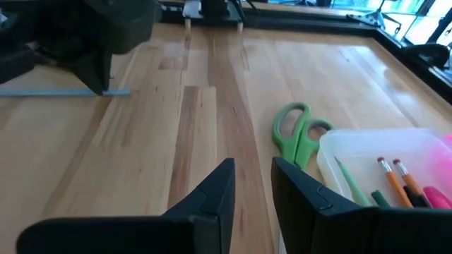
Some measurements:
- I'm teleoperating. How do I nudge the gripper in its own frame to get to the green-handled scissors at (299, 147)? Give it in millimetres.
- right: 63 millimetres; down: 51 millimetres; forward: 129 millimetres
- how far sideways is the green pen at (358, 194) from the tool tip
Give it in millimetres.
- right: 109 millimetres
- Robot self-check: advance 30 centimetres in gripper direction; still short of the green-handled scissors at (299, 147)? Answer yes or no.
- no
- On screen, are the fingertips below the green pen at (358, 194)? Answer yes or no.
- no
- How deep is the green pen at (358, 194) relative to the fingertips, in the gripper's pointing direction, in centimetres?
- approx. 8.3 centimetres
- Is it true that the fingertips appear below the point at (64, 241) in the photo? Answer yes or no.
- no
